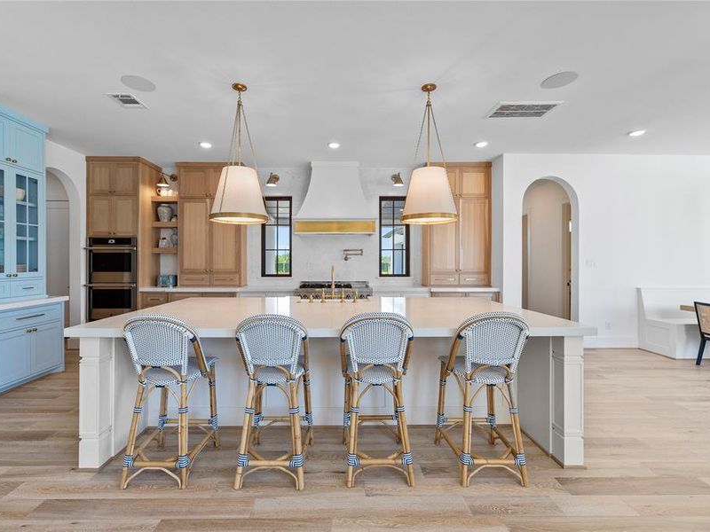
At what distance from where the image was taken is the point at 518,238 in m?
5.11

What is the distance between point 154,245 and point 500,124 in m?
5.01

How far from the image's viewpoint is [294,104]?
3332 millimetres

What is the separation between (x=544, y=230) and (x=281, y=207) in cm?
477

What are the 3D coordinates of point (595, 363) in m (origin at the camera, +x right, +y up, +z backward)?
(2.92, -1.18, -4.58)

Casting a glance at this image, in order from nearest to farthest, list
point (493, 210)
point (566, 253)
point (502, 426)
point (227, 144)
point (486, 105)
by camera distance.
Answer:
point (502, 426), point (486, 105), point (227, 144), point (493, 210), point (566, 253)

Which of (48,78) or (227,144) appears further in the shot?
(227,144)

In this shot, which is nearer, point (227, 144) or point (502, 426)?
point (502, 426)

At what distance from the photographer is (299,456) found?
1.97 meters

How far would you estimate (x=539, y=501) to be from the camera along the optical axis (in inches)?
76.6

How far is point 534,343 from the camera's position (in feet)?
8.27

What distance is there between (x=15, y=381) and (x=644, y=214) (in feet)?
25.7

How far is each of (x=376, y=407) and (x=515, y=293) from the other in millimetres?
3215

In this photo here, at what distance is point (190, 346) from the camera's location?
219cm

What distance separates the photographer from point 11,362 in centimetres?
328

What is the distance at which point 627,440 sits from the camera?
8.66 feet

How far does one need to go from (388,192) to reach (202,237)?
9.50ft

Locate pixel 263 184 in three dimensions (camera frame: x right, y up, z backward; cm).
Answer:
(-145, 127, -562)

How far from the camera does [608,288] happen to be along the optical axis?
17.4 ft

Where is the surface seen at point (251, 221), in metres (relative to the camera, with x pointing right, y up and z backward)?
(-0.81, 0.35, -2.77)

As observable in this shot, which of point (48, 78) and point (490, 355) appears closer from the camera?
point (490, 355)

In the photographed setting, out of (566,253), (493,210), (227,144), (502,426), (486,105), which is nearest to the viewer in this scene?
(502,426)

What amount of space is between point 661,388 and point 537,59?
131 inches
